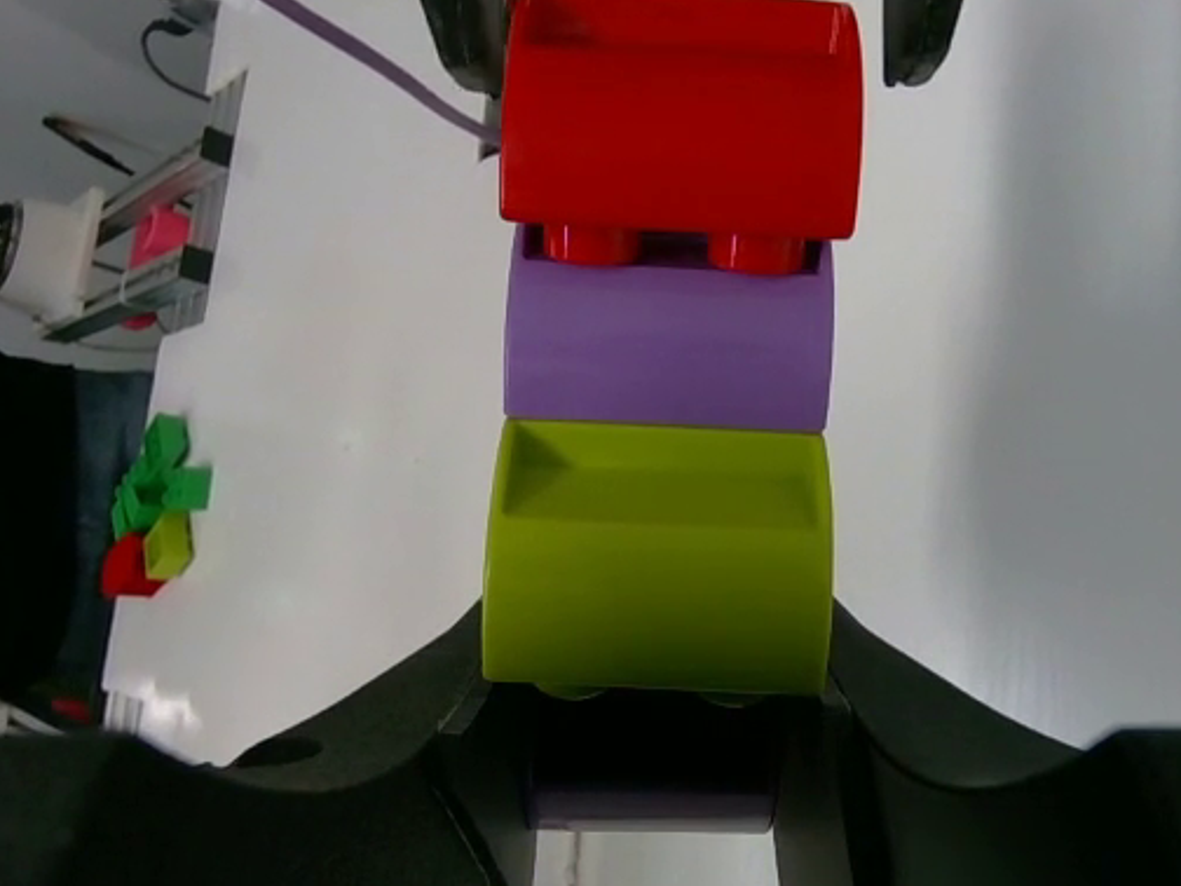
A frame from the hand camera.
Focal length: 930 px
Edge to edge, how wide is the green lego seen at <659, 556>?
[A] 4.4 cm
[B] 3.1 cm
[C] 6.3 cm

[B] 3.1 cm

What is the distance between the camera and the green lego seen at <659, 556>?
[A] 4.1 cm
[B] 8.4 cm

[B] 8.4 cm

